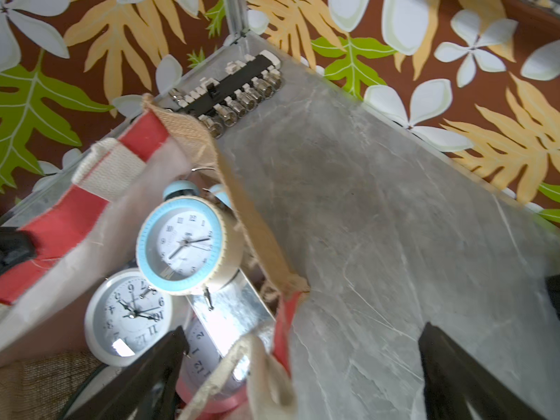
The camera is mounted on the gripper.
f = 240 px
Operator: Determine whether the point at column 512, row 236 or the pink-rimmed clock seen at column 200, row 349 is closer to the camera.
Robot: pink-rimmed clock seen at column 200, row 349
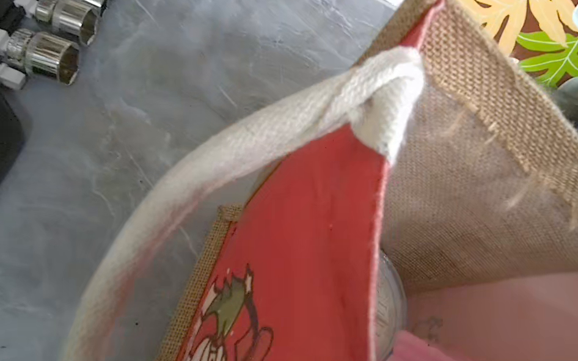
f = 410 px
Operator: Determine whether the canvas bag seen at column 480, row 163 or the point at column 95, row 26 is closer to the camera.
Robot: canvas bag seen at column 480, row 163
